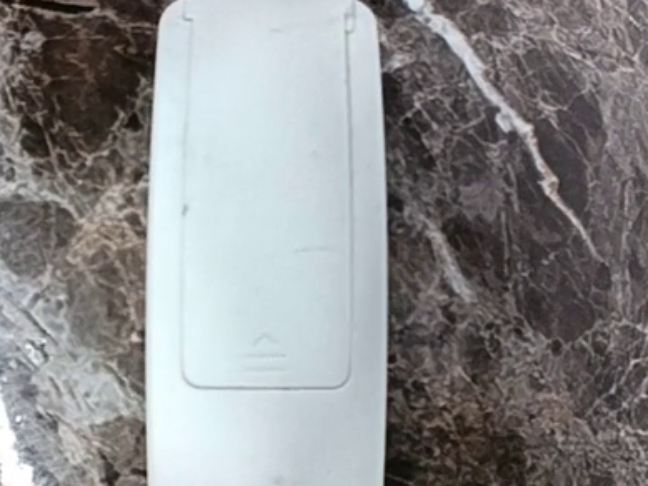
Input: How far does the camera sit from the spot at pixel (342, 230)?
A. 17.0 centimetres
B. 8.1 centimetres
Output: B
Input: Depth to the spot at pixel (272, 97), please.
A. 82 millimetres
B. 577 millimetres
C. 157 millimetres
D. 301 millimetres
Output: A
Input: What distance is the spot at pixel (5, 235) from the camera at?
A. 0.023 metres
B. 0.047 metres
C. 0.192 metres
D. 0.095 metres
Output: D
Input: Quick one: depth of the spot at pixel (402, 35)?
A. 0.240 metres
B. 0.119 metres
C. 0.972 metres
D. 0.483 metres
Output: B
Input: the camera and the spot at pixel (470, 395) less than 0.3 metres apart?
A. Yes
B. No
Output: A
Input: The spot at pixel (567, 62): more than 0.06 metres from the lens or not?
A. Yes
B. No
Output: A
